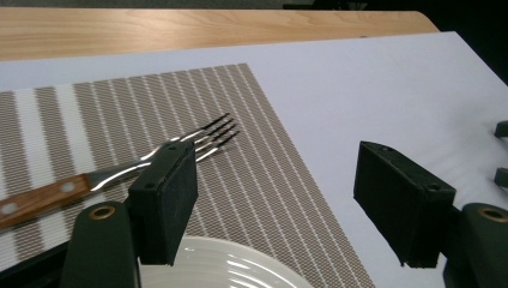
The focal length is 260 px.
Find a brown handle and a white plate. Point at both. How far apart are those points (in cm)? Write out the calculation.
Brown handle: at (25, 205), depth ≈ 13.9 cm
White plate: at (217, 263), depth ≈ 13.8 cm
Difference in the image plane ≈ 10.7 cm
Depth difference = 13.9 - 13.8 = 0.1 cm
Total distance = √(difference in the image plane² + depth difference²) = √(10.7² + 0.1²) = 10.7 cm
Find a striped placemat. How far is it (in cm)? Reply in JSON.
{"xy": [78, 129], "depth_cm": 17.8}
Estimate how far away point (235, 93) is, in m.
0.241
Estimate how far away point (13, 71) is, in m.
0.182
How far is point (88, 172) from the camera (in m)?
0.167
